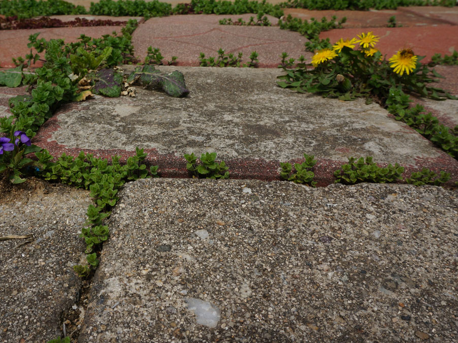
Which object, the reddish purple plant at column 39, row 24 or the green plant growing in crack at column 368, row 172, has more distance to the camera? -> The reddish purple plant
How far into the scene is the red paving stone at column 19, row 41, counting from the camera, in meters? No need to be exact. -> 0.52 m
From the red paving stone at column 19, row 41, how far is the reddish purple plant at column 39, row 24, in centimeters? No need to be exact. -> 8 cm
